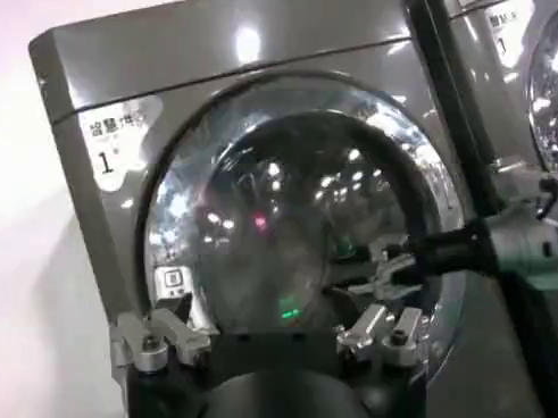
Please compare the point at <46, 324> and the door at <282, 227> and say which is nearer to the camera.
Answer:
Of the point at <46, 324> and the door at <282, 227>, the shallower in depth is the door at <282, 227>.
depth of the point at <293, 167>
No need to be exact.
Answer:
The point at <293, 167> lies at roughly 61 centimetres from the camera.
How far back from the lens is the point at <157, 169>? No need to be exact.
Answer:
The depth of the point at <157, 169> is 51 centimetres.
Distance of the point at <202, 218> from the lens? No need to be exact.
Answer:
From the lens, the point at <202, 218> is about 54 centimetres away.
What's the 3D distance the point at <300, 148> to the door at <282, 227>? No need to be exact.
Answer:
The Euclidean distance from the point at <300, 148> to the door at <282, 227> measures 13 centimetres.
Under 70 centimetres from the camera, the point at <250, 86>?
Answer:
yes
